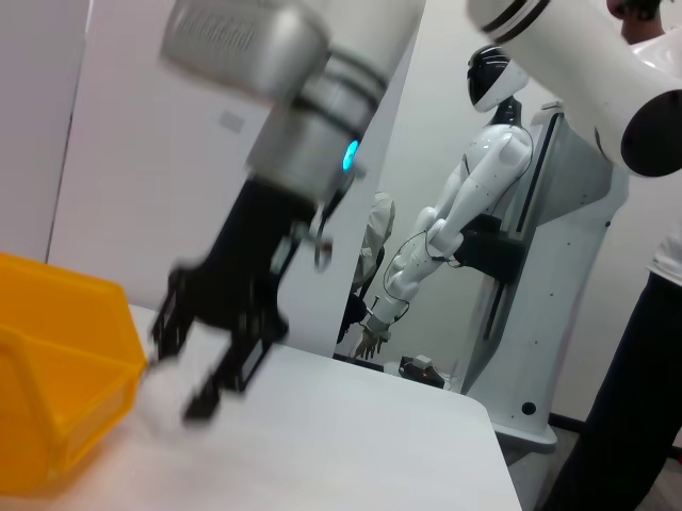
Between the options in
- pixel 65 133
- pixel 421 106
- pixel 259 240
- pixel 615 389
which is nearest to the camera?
pixel 259 240

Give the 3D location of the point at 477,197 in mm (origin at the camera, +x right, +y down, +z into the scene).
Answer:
(424, -179, 1916)

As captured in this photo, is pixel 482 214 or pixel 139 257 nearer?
pixel 139 257

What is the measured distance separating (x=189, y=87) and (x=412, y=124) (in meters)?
1.851

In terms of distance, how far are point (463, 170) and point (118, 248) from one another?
4.842 ft

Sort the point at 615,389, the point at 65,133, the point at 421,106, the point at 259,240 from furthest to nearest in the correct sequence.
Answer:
the point at 421,106, the point at 615,389, the point at 65,133, the point at 259,240

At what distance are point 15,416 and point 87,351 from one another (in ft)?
0.402

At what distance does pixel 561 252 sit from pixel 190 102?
1511 mm

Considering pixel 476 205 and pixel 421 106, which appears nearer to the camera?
pixel 476 205

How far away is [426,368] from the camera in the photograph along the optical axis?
2.196 metres

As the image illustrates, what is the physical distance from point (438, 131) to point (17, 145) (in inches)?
80.16

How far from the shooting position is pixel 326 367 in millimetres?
800

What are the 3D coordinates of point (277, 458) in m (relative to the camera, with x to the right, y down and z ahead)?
(-0.048, 0.173, 0.561)

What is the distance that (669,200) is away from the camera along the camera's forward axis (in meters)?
2.819

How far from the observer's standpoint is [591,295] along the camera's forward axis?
9.529 ft

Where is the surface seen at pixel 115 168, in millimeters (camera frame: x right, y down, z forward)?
(-279, -115, 835)

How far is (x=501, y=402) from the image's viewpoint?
6.986 feet

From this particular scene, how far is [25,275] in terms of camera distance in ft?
1.698

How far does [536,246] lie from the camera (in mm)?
2026

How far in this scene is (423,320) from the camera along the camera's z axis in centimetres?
272.0

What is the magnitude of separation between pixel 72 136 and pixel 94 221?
4.34 inches

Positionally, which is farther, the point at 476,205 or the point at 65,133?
the point at 476,205

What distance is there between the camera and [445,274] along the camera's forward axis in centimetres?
268.8
